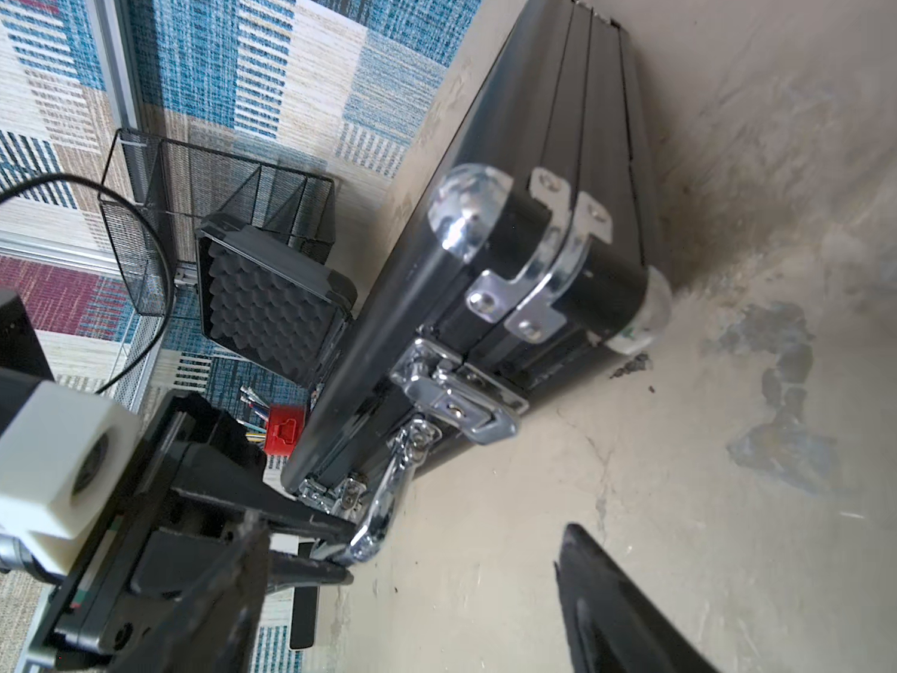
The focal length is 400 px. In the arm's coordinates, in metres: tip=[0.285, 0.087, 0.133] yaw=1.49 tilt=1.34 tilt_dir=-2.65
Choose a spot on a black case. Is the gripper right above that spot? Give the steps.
Black case: at (523, 288)
Spot straight below the gripper: (757, 546)
Error right in the image ≈ 0.028 m (measured in the arm's xy plane; from this camera angle, the point appears left of the landing spot)
Error up in the image ≈ 0.053 m
Image right, in the arm's axes = (cos(yaw), sin(yaw)) = (cos(1.49), sin(1.49)) = (0.081, 0.997)
Image up, in the arm's axes = (-sin(yaw), cos(yaw)) = (-0.997, 0.081)
Move = error right × image right + error up × image up = 0.028 × (0.081, 0.997) + 0.053 × (-0.997, 0.081) = (-0.051, 0.032) m
New position = tip + move = (0.285, 0.087) + (-0.051, 0.032) = (0.234, 0.119) m
Length of the move = √((-0.051)² + 0.032²) = 0.060 m
Lined up (within 0.02 m)? 0.060 ≥ 0.02, so no
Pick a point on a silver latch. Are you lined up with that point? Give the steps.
Silver latch: at (447, 387)
Spot straight below the gripper: (757, 546)
Error right in the image ≈ -0.021 m
Error up in the image ≈ 0.043 m
Image right, in the arm's axes = (cos(yaw), sin(yaw)) = (cos(1.49), sin(1.49)) = (0.081, 0.997)
Image up, in the arm's axes = (-sin(yaw), cos(yaw)) = (-0.997, 0.081)
Move = error right × image right + error up × image up = -0.021 × (0.081, 0.997) + 0.043 × (-0.997, 0.081) = (-0.045, -0.017) m
New position = tip + move = (0.285, 0.087) + (-0.045, -0.017) = (0.240, 0.070) m
Length of the move = √((-0.045)² + (-0.017)²) = 0.048 m
Lined up (within 0.02 m)? 0.048 ≥ 0.02, so no
